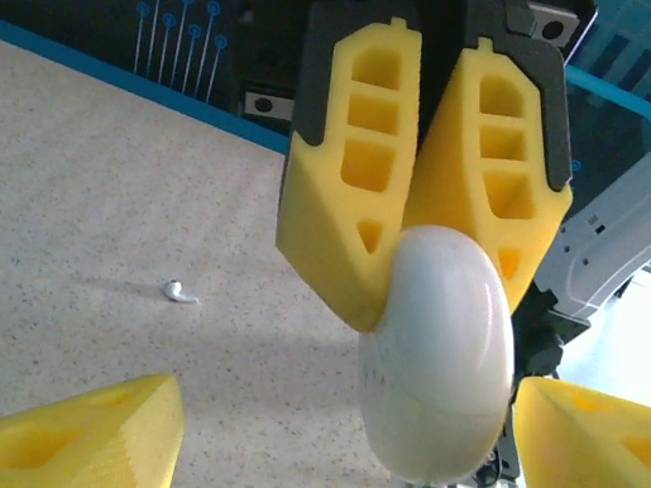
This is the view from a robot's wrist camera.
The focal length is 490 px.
Work out whether the spot at pixel column 61, row 84 or the spot at pixel column 464, row 372 is the more distant one.
a: the spot at pixel column 464, row 372
b: the spot at pixel column 61, row 84
-> b
Please identify which of the spot at pixel column 228, row 393 and the spot at pixel column 197, row 5 is nearest the camera.
a: the spot at pixel column 228, row 393
b: the spot at pixel column 197, row 5
-> a
For this image, determine the depth of the spot at pixel column 47, row 431.
a: 45 millimetres
b: 113 millimetres
c: 28 millimetres
d: 71 millimetres
-> d
